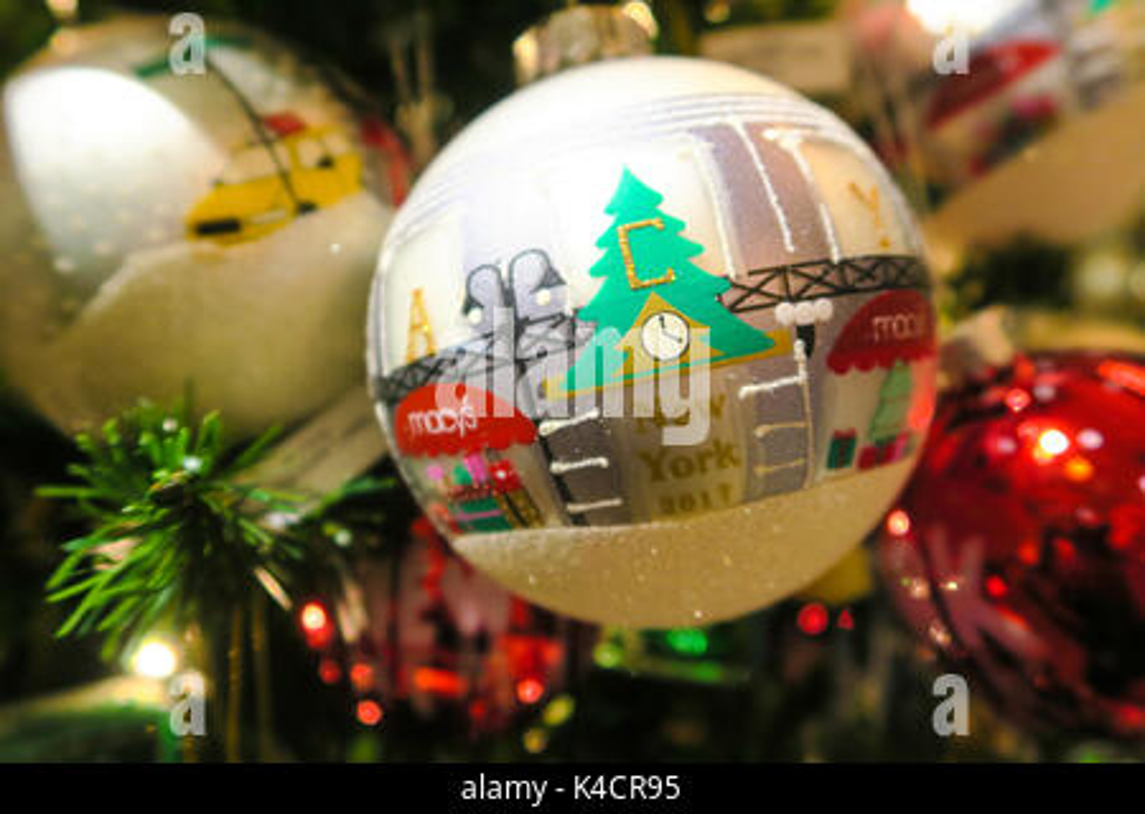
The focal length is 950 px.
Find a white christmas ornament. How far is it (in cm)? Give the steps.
Location: (655, 344)
Edges: (639, 624), (670, 59)
Apparent size = √((670 - 639)² + (624 - 59)²) = 566 px
True size ≈ 7.7 cm
Depth = focal length · true size / apparent size = 950 · 7.7 / 566 = 12.9 cm
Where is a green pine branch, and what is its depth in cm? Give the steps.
Location: (166, 527)
Edges: (57, 632), (276, 436)
Apparent size = √((276 - 57)² + (632 - 436)²) = 294 px
True size ≈ 4.6 cm
Depth = focal length · true size / apparent size = 950 · 4.6 / 294 = 14.9 cm
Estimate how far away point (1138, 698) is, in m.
0.148
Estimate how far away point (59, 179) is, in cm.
15.0
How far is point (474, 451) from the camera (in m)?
0.133
